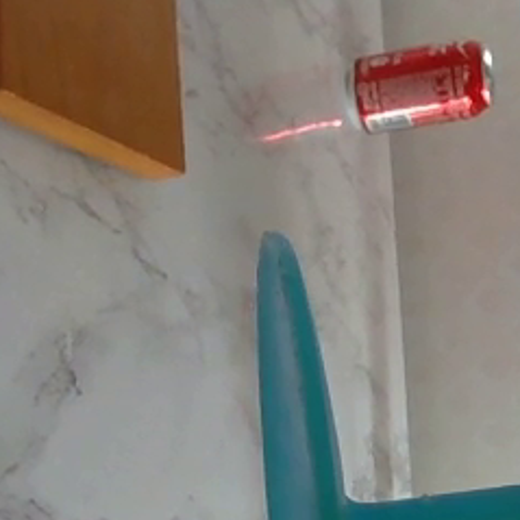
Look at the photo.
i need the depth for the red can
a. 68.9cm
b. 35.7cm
a.

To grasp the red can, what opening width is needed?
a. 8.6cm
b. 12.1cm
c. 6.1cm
c.

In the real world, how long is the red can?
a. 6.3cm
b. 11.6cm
b.

